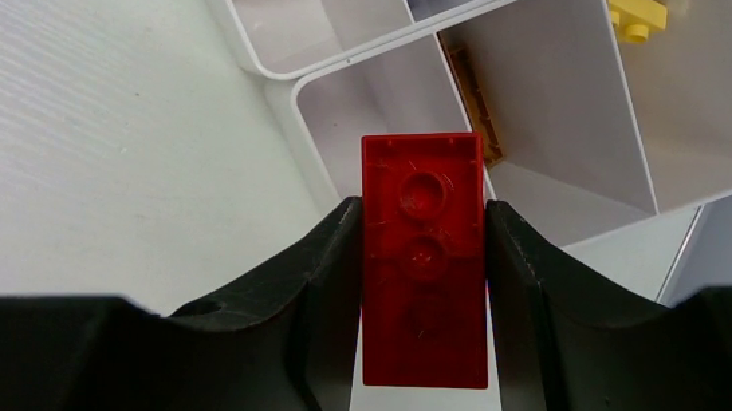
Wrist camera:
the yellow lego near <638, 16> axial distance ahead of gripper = 80 millimeters.
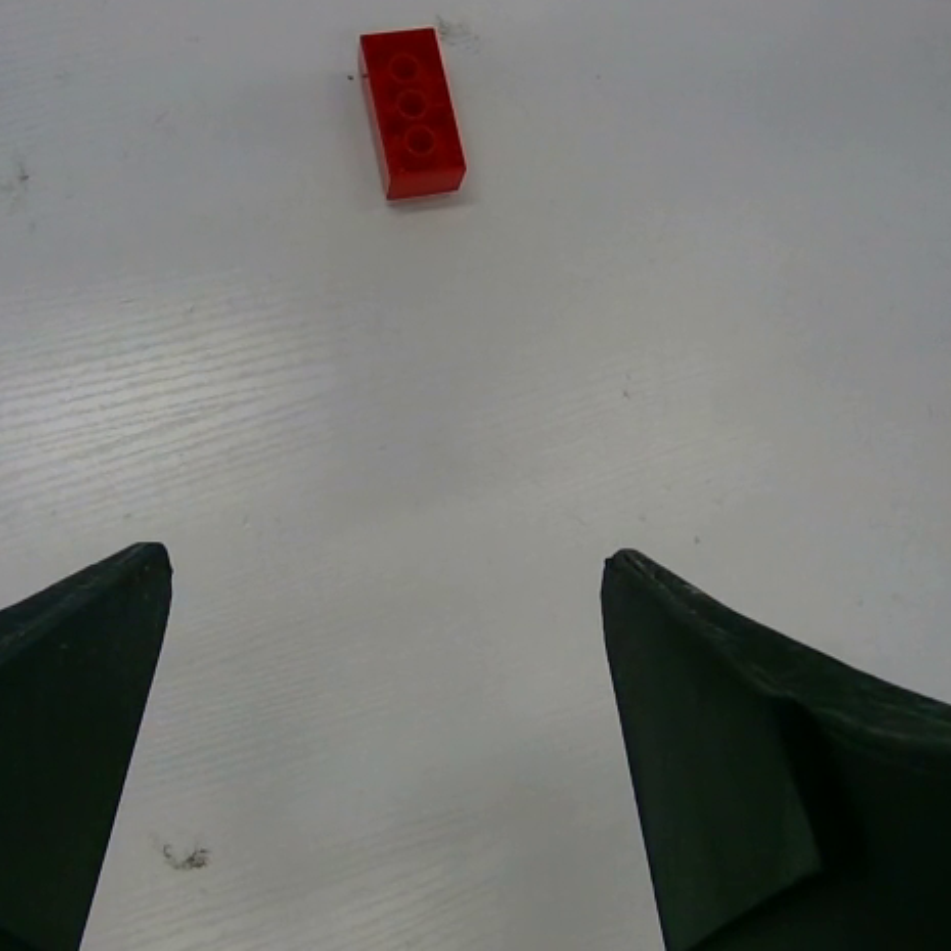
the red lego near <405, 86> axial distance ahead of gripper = 244 millimeters.
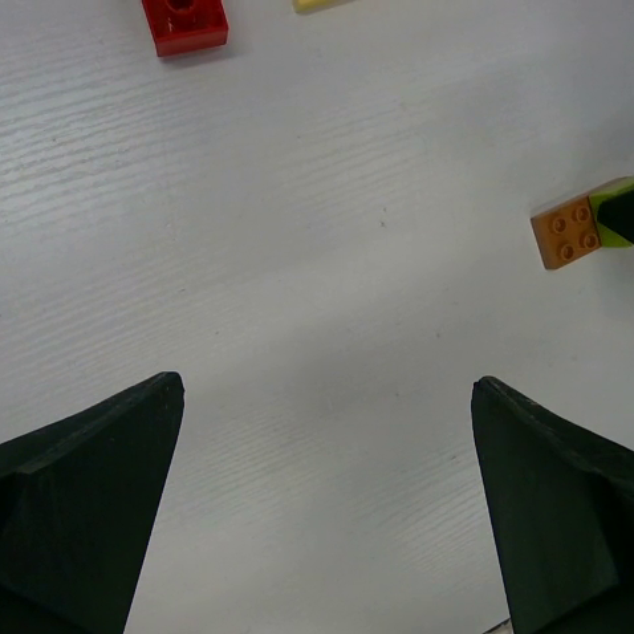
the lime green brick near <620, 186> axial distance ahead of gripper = 156 millimeters.
